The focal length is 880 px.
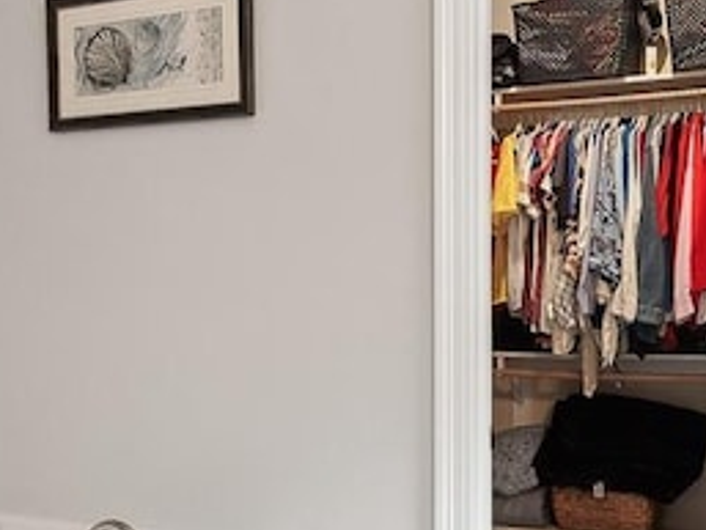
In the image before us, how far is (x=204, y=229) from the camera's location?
2.20 meters

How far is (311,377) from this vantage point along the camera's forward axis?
2.03 metres

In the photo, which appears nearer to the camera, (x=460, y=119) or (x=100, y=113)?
(x=460, y=119)

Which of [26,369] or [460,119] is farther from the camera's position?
[26,369]

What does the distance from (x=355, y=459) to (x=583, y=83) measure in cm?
158

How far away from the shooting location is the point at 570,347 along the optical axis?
2904 mm

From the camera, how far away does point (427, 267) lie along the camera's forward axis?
1898 mm

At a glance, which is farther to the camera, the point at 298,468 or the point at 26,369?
the point at 26,369

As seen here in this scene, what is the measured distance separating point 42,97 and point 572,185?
5.15 feet

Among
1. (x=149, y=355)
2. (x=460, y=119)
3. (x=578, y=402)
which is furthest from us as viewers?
(x=578, y=402)

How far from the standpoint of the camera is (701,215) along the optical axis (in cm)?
252

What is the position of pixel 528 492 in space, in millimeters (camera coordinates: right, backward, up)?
(680, -3266, -879)

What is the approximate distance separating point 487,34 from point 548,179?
1.03 meters

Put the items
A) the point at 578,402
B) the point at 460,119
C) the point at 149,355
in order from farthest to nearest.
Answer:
the point at 578,402, the point at 149,355, the point at 460,119

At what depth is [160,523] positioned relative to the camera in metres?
2.22

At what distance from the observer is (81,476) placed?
2354 mm

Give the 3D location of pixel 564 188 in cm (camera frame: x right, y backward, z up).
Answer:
(70, -283, 25)

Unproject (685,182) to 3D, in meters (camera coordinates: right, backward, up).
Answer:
(1.01, -2.56, 0.25)

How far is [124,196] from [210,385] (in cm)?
54

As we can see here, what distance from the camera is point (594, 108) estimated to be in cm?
318

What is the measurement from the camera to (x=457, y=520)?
182cm

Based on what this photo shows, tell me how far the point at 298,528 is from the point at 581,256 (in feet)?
4.22

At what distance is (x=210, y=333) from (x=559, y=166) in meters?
1.32
